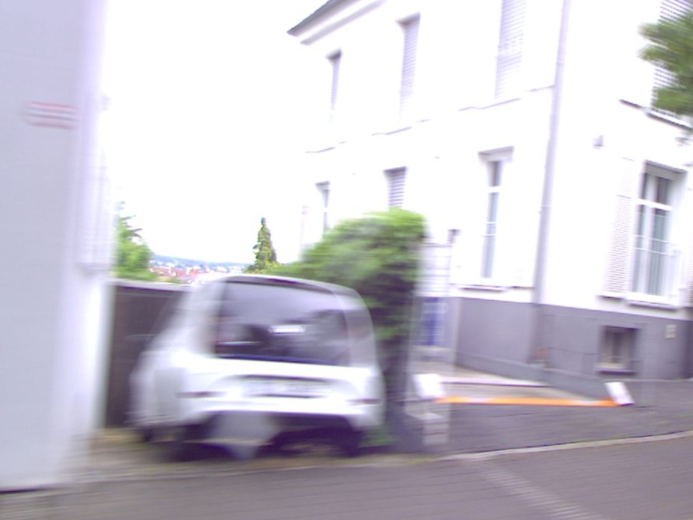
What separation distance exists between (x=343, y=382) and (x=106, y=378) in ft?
23.0

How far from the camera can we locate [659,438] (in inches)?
269

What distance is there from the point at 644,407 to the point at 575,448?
2.16 m

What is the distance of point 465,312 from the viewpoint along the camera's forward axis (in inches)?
507

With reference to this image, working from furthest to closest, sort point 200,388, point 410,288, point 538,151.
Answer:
point 538,151, point 410,288, point 200,388

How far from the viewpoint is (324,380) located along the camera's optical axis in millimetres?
6106

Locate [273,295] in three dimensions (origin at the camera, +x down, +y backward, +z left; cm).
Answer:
(27, -607, 54)

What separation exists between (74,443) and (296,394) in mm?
1943

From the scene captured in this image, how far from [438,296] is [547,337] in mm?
5114

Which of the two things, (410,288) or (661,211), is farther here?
(661,211)

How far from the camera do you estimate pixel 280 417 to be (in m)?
5.92

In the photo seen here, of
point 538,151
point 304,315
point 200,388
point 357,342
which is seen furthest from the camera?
point 538,151

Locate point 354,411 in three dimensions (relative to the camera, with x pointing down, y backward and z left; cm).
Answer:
(117, -616, -7)

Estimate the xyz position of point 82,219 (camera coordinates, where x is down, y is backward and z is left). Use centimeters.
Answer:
(-27, -600, 189)

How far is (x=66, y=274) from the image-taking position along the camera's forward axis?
5.21m

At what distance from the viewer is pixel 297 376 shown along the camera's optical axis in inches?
237

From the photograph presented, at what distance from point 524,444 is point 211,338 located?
9.17 feet

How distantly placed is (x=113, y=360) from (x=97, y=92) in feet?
22.2

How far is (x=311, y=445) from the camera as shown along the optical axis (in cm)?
734

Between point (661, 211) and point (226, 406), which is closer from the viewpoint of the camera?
point (226, 406)

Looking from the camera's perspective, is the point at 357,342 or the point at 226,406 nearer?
the point at 226,406

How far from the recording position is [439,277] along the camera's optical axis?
22.1 feet

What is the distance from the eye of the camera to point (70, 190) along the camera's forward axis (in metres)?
5.22
